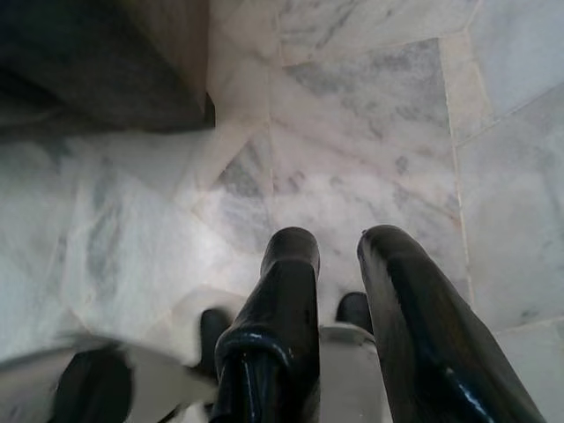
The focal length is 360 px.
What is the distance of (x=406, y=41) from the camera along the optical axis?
2.043 feet

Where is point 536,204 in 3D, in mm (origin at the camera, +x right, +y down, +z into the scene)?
(400, -3, 550)

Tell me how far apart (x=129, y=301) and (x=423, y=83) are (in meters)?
0.681

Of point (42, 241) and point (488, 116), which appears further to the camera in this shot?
point (42, 241)

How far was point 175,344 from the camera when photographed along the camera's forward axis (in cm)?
66.3

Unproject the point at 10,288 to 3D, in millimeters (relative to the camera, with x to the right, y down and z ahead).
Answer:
(-604, 183, 789)

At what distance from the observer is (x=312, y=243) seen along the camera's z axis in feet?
0.321

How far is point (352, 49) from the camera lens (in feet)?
2.117

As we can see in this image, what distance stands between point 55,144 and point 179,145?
0.341 m

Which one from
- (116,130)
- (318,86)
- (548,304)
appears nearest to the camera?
(548,304)

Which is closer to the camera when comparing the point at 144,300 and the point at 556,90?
the point at 556,90

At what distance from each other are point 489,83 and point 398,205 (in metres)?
0.251

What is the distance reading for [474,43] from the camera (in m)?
0.596

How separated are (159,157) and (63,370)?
0.506 metres

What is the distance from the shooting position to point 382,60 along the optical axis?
24.79 inches

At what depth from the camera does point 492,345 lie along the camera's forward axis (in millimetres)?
61

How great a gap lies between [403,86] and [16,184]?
2.904 ft

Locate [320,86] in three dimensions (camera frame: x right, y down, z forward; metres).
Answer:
(0.073, -0.221, 0.653)

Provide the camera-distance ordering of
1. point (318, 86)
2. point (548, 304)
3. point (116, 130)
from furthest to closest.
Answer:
point (116, 130) → point (318, 86) → point (548, 304)

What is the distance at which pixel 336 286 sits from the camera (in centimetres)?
60.7

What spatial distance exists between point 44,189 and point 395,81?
787 mm

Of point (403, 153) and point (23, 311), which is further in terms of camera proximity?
point (23, 311)

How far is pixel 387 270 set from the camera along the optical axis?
7.5 centimetres
